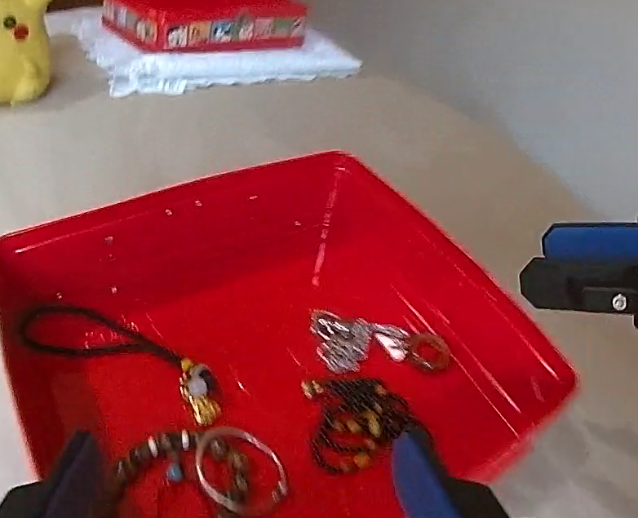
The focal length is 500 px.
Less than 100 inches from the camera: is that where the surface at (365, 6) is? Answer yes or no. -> yes
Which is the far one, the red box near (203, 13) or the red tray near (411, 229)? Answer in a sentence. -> The red box is deeper.
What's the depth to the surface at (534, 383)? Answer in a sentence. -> It's roughly 10.2 inches from the lens.
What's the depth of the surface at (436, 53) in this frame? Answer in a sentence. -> It's about 52.9 inches away.
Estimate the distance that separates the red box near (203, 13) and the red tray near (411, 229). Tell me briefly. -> Approximately 17.5 inches.
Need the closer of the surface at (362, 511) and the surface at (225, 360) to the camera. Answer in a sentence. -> The surface at (362, 511) is nearer the lens.
